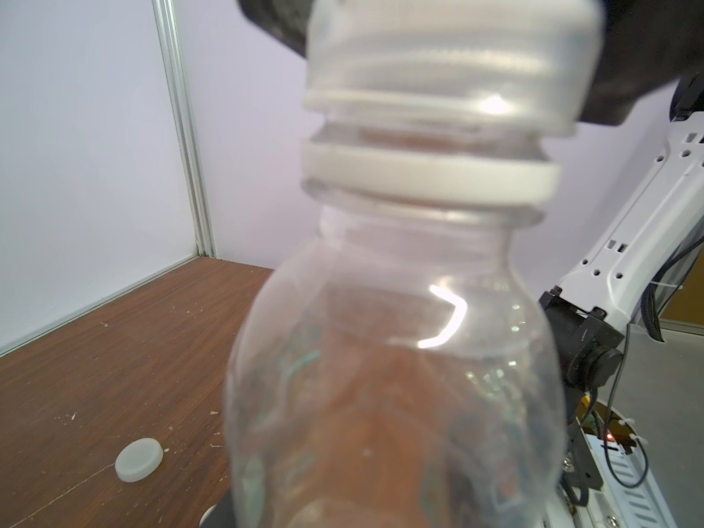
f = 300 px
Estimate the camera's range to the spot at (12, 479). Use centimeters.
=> 27.6 centimeters
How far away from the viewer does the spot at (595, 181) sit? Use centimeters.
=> 51.3 centimeters
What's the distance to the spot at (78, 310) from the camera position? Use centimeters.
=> 53.2 centimeters
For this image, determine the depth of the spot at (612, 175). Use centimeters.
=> 50.3 centimeters
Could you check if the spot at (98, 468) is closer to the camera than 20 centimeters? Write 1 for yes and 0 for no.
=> 0
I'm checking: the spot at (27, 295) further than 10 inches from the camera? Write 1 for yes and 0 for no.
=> 1
